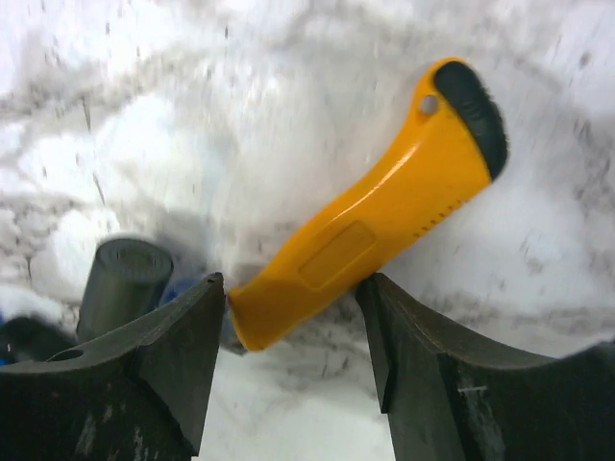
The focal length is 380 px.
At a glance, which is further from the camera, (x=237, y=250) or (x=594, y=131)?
(x=237, y=250)

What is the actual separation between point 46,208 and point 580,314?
0.749 ft

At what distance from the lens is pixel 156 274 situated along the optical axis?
140mm

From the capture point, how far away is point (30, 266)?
7.04 inches

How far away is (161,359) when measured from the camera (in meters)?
0.088

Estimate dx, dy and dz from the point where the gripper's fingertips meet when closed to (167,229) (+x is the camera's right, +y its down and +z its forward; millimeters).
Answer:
(-55, -21, 12)

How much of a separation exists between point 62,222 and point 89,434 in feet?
0.450

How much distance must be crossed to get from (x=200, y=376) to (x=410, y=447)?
0.214 feet

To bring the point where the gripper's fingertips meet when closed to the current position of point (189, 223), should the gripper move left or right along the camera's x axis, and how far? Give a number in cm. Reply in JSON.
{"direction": "left", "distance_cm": 4.5}

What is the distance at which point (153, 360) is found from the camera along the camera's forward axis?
0.274ft

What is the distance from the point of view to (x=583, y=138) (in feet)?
0.413

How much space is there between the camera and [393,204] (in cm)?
11.8

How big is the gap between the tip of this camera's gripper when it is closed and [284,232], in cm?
2.1

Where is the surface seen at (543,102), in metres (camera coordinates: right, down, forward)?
(0.078, -0.044, 0.125)

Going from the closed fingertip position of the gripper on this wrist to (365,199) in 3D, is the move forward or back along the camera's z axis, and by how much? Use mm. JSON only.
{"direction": "back", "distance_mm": 31}

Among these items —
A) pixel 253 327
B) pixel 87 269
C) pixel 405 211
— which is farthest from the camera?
pixel 87 269

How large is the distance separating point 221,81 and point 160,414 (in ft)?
0.368

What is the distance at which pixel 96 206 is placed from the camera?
164 mm

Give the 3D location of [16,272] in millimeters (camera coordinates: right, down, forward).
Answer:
(-143, 19, 181)

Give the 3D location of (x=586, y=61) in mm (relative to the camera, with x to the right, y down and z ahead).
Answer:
(89, -55, 120)

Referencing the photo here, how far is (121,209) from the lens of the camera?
162 millimetres

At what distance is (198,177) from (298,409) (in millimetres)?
116

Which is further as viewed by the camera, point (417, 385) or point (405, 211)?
point (405, 211)

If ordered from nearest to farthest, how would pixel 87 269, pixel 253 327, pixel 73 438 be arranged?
pixel 73 438 → pixel 253 327 → pixel 87 269

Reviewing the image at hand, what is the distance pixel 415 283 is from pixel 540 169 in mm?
61

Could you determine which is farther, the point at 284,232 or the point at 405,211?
the point at 284,232

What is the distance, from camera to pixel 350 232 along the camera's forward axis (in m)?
0.123
